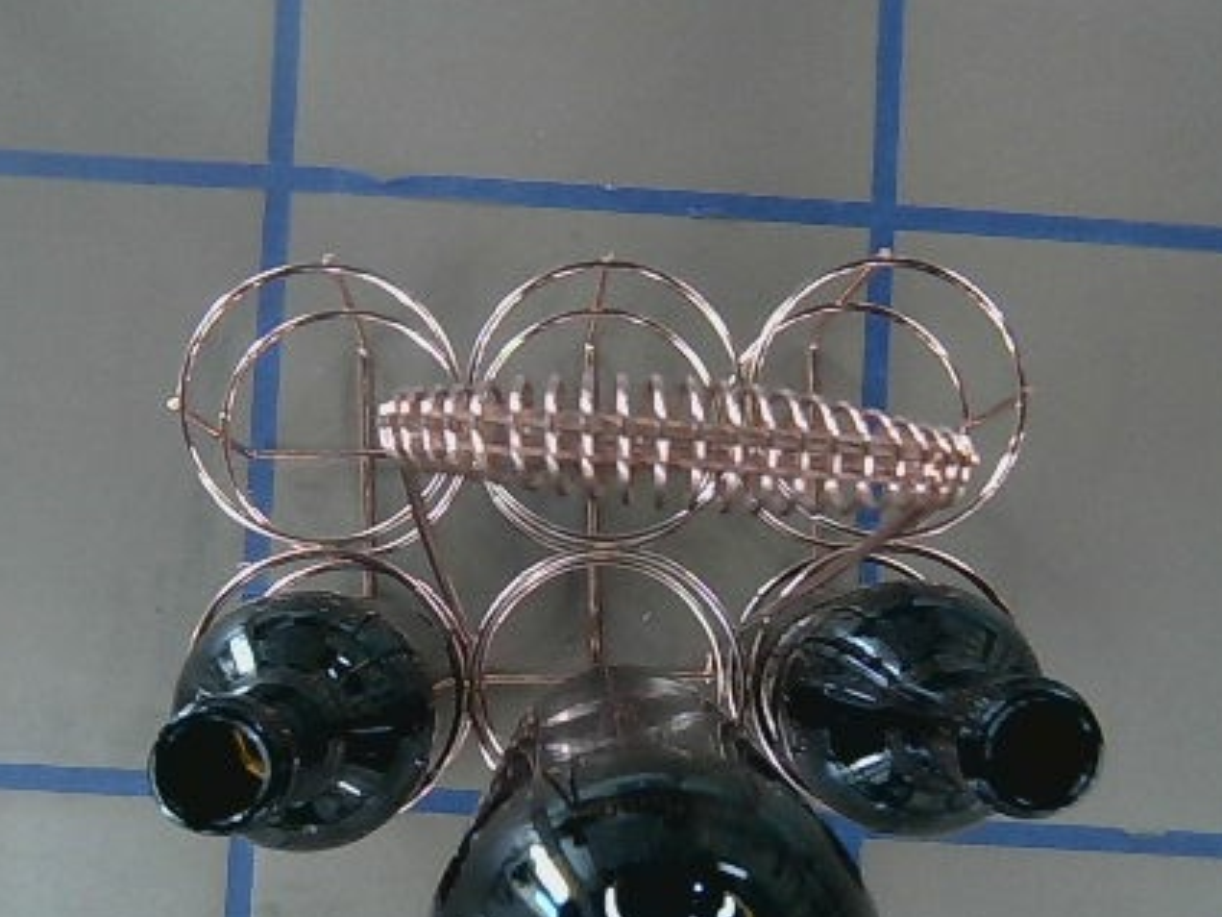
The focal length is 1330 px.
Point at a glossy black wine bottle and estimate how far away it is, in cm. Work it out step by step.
Pixel: (920, 716)
Opposite edges: (933, 586), (933, 831)
Size in pixels = 831 - 586 = 245 px
Real size ~ 6.6 cm
Distance = focal length * real size / size in pixels = 1330 * 6.6 / 245 = 35.8 cm
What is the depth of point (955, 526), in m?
0.517
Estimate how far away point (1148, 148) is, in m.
0.518
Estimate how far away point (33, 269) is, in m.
0.514
